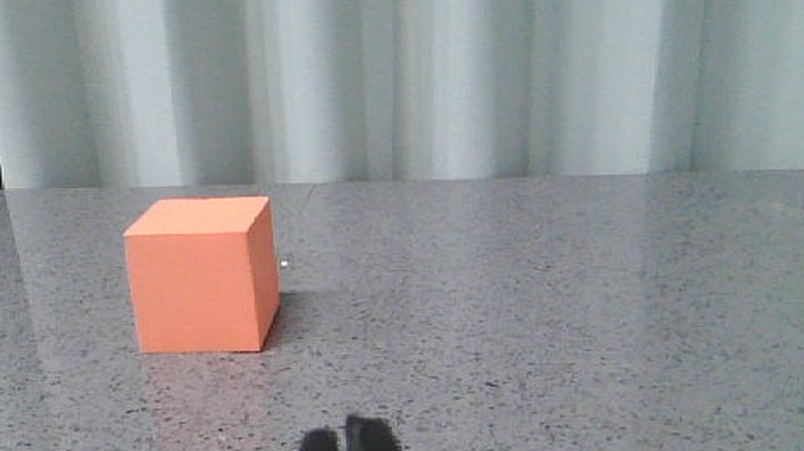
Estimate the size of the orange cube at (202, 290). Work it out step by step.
Physical span ≈ 7.9 cm
Endpoints: (200, 200), (204, 350)
Span in the image = √((204 - 200)² + (350 - 200)²) = 150 px
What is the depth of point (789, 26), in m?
0.65
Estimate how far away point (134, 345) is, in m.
0.42
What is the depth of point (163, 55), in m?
0.68
